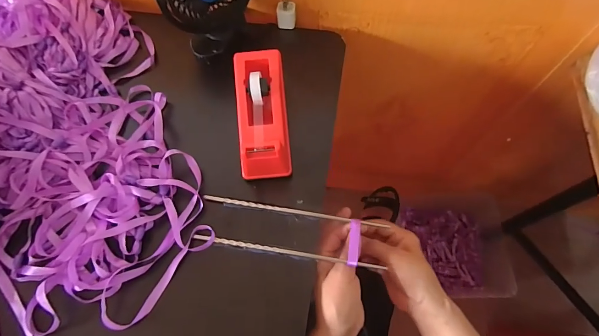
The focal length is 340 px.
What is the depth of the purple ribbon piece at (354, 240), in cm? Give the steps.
Opposite edges: (355, 219), (353, 266)
Actual span ≈ 5.4 cm
Apparent span = √((355 − 353)² + (266 − 219)²) = 47 px
Depth = focal length × actual span / apparent span = 340 × 5.4 / 47 = 39.1 cm
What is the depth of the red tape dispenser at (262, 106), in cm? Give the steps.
Opposite edges: (256, 51), (268, 178)
Actual span ≈ 15.9 cm
Apparent span = √((268 − 256)² + (178 − 51)²) = 128 px
Depth = focal length × actual span / apparent span = 340 × 15.9 / 128 = 42.2 cm
